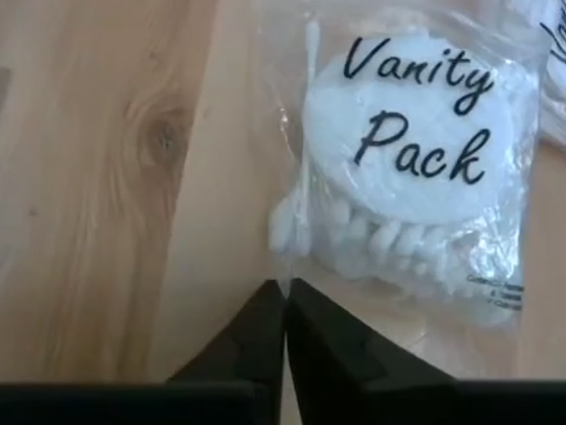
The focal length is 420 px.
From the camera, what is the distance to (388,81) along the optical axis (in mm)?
120

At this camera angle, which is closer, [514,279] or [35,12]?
[35,12]

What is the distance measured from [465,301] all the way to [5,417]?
0.119 metres

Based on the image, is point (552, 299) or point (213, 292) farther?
point (552, 299)

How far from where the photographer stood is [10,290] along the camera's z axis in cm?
8.4

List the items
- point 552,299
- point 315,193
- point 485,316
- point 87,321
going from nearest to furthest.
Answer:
point 87,321 → point 315,193 → point 485,316 → point 552,299

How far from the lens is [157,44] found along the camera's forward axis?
114 mm

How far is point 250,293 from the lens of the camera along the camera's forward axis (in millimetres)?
109

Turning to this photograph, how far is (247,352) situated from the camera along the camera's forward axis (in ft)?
0.215

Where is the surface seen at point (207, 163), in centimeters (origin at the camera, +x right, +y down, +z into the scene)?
(-2.1, -1.3, 11.2)

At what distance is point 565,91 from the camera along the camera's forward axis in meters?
0.179

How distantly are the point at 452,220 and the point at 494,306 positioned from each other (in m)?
0.032

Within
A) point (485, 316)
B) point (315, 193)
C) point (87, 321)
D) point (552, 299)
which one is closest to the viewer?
point (87, 321)

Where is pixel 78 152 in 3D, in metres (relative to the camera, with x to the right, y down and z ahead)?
(-0.049, -0.015, 0.097)

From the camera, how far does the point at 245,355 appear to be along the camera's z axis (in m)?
0.065

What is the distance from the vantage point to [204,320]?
0.103 metres

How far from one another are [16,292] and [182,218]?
0.135 feet

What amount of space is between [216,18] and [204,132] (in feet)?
0.125

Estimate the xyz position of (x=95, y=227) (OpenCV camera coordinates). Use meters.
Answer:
(-0.045, 0.004, 0.095)

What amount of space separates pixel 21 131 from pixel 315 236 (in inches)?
3.00

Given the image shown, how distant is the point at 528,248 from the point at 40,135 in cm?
18.3

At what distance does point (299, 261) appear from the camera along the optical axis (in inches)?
4.49

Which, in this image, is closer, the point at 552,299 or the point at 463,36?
the point at 463,36
